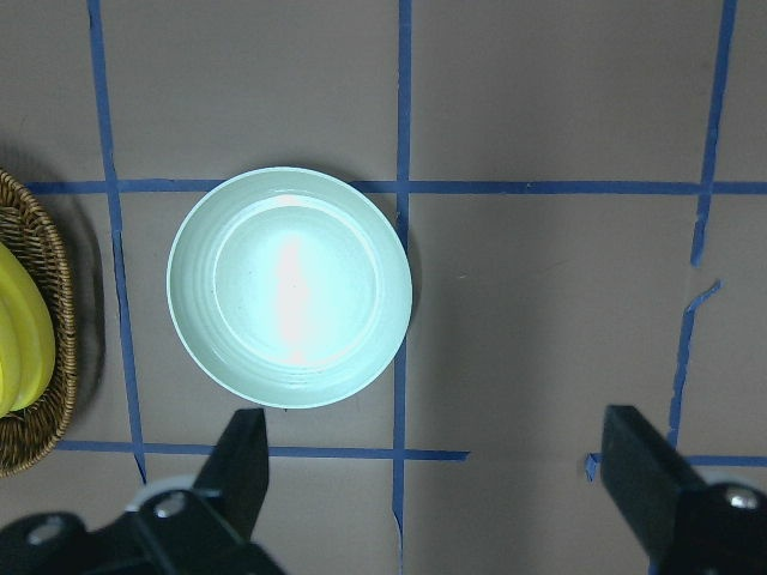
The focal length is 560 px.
Measured left/right from the fingertips, the plate near (289,286) sits 10 cm to the left.
Along the gripper's pointing direction, the plate near (289,286) lies ahead of the fingertips by 30 cm.
